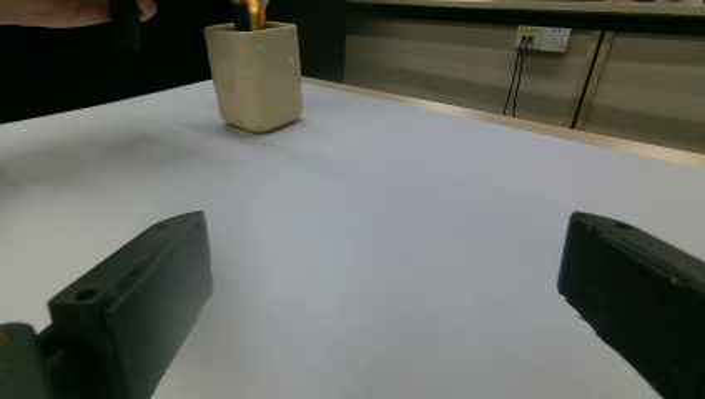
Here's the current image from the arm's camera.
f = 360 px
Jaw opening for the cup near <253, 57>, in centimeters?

It measures about 9.8 cm.

